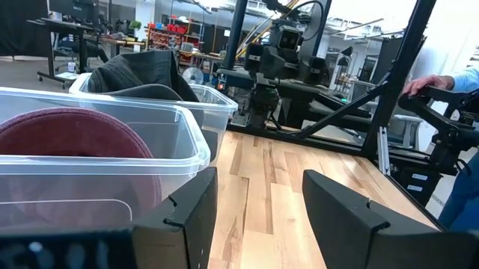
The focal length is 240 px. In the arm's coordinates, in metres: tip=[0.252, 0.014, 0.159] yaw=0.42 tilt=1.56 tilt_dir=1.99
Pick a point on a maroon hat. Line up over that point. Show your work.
Maroon hat: pixel (66, 142)
Where the gripper would land: below the image
Offset right in the image ≈ -0.169 m
Offset up in the image ≈ 0.115 m
Image right, in the arm's axes = (cos(yaw), sin(yaw)) = (cos(0.42), sin(0.42)) = (0.913, 0.408)
Image up, in the arm's axes = (-sin(yaw), cos(yaw)) = (-0.408, 0.913)
Move = offset right · image right + offset up · image up = -0.169 · (0.913, 0.408) + 0.115 · (-0.408, 0.913) = (-0.201, 0.036) m
New position = tip + move = (0.252, 0.014) + (-0.201, 0.036) = (0.051, 0.050) m
Distance to move = √((-0.201)² + 0.036²) = 0.204 m
Lined up before moving (within 0.02 m)? 0.204 ≥ 0.02, so no
